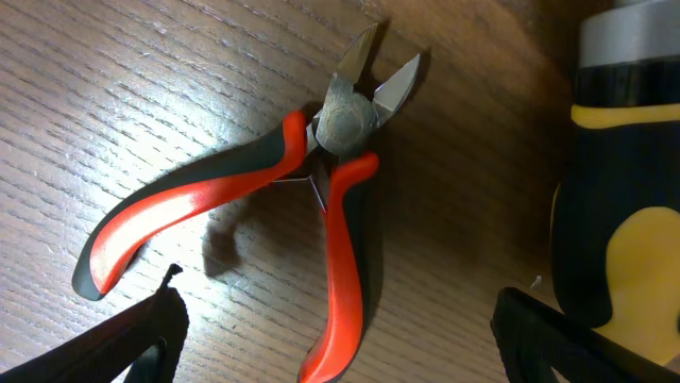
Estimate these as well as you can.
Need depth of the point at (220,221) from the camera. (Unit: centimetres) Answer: 10 cm.
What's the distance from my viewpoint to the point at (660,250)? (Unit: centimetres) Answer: 7 cm.
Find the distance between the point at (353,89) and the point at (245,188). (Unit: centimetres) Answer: 4 cm.
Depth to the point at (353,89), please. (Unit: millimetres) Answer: 87 mm.
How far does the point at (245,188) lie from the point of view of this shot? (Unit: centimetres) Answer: 8 cm.
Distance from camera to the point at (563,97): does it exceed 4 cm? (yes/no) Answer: Yes.
